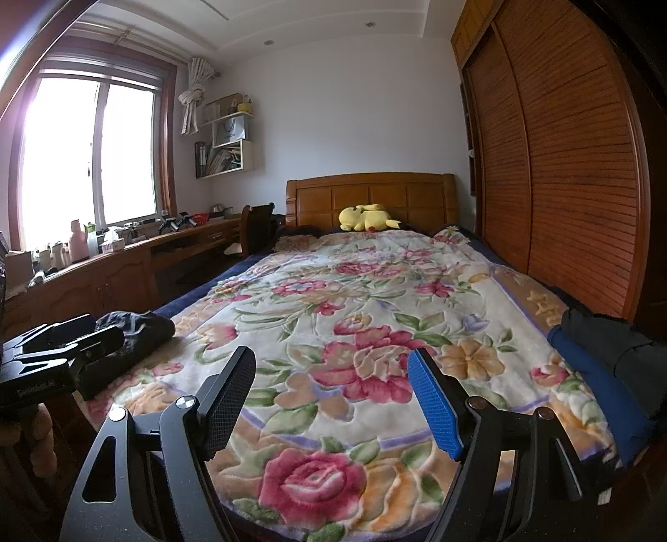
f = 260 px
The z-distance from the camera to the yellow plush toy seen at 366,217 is 1.82 meters.
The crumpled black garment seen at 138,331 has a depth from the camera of 0.54 meters.
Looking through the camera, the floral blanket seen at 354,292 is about 0.91 meters away.
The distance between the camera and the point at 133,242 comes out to 1.33 meters.
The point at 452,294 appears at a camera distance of 0.80 meters.
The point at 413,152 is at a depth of 1.87 meters.
